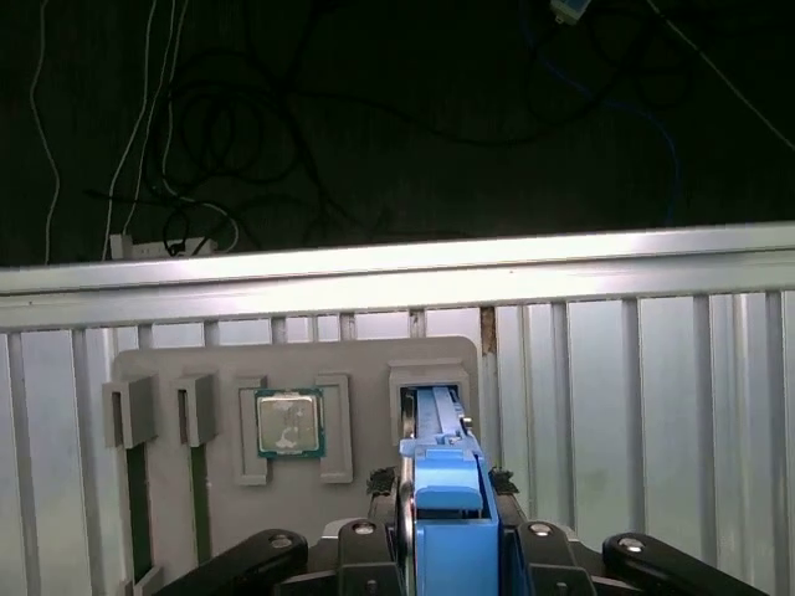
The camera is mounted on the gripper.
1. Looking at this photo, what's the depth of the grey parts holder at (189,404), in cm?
25.4 centimetres.
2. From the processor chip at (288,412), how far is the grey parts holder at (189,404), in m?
0.051 metres.
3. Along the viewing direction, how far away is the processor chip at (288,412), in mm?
262 millimetres.
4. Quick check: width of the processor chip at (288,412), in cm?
3.5 centimetres.
